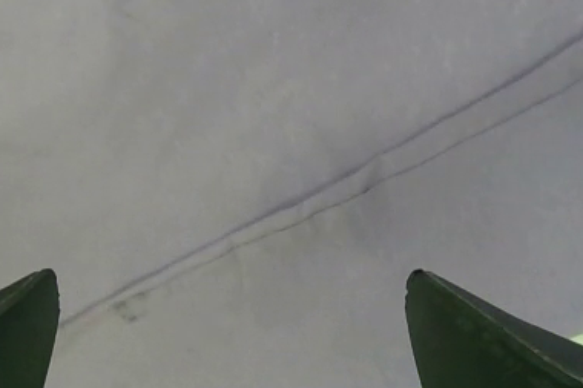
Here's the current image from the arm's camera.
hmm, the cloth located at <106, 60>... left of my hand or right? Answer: For the cloth located at <106, 60>, it's left.
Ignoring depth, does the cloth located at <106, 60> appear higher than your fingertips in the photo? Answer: Yes.
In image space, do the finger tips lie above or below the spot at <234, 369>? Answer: In the photo, the finger tips are above the spot at <234, 369>.
